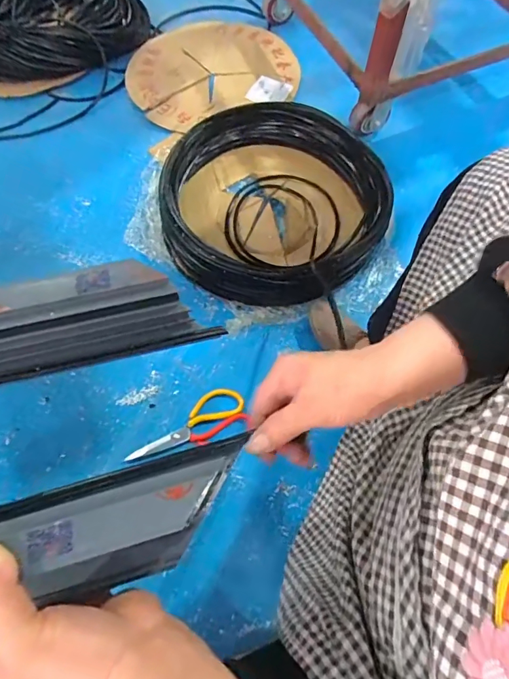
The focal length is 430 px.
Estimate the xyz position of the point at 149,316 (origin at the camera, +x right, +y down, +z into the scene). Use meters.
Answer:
(-0.086, -0.021, 0.349)

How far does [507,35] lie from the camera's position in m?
1.092

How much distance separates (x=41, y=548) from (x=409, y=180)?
100.2 centimetres

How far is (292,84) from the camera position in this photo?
110.3 centimetres

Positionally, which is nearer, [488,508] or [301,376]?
[488,508]

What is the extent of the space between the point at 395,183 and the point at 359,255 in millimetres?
319

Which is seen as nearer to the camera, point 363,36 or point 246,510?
point 246,510

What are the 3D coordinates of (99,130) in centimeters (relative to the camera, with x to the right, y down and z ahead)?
(-40.2, -54.5, 105.8)

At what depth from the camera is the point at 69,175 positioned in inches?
39.52

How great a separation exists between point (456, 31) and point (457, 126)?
28.5cm

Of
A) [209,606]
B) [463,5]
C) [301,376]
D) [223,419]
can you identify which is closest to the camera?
[301,376]

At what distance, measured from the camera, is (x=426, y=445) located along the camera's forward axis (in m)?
0.321

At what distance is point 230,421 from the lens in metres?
0.770

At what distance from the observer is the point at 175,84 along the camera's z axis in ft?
3.528

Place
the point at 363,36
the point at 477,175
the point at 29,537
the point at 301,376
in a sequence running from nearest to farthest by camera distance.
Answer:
the point at 29,537 → the point at 301,376 → the point at 477,175 → the point at 363,36

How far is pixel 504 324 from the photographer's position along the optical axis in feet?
0.980

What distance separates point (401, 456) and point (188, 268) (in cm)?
59.0

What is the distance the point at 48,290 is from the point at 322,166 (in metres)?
0.835

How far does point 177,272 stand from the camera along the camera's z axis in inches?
34.99

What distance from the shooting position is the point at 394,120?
3.262 ft

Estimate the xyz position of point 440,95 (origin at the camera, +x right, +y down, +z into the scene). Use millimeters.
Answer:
(491, -646, 1056)

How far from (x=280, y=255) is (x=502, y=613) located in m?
0.776
